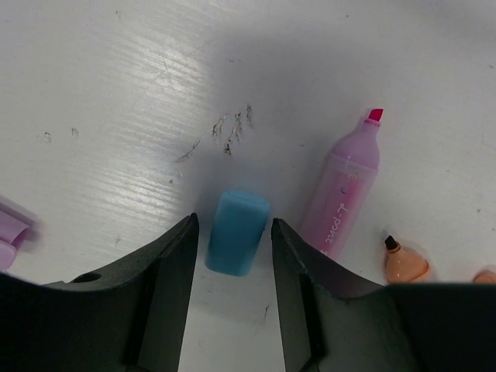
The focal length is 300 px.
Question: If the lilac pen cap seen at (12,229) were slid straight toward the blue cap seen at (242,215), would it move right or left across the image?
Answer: Right

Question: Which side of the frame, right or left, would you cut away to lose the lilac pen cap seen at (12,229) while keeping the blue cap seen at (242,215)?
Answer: Left

